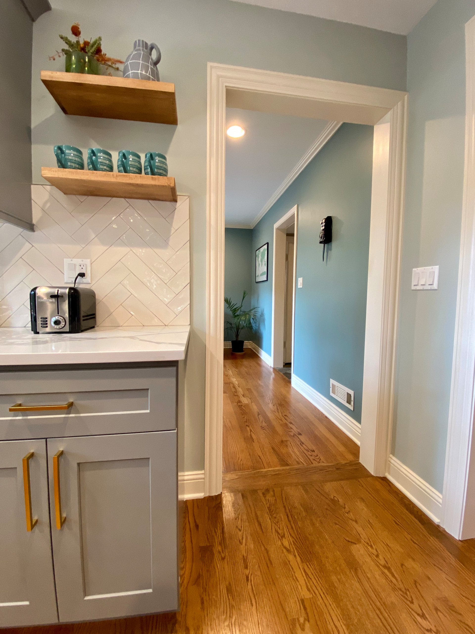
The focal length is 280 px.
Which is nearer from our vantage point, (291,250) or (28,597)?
(28,597)

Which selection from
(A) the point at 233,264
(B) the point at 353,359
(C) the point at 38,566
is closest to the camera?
(C) the point at 38,566

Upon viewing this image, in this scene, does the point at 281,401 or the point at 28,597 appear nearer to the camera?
the point at 28,597

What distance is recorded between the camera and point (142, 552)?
839mm

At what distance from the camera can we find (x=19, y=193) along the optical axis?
45.5 inches

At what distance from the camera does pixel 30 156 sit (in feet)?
4.03

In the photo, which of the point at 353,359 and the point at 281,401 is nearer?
the point at 353,359

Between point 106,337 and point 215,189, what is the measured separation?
85 centimetres

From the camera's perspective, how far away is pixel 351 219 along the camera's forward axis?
2.07 meters

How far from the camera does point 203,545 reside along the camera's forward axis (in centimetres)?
118

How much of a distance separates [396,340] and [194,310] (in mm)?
1134

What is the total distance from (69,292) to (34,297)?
0.43 feet

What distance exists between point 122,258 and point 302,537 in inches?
59.0

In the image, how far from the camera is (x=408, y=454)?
4.91 feet

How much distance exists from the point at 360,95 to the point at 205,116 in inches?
32.0

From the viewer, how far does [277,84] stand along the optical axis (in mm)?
1360

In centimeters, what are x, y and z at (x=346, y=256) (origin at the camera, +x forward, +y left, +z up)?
(213, -83, 45)

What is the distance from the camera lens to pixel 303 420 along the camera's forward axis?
94.3 inches

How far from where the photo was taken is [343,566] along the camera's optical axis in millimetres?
1095

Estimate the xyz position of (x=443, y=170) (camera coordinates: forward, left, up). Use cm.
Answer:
(129, -95, 67)

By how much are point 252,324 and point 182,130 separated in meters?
4.27

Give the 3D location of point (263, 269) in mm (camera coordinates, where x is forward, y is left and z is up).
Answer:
(4766, -434, 804)

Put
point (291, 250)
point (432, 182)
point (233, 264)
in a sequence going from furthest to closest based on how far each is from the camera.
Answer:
point (233, 264), point (291, 250), point (432, 182)
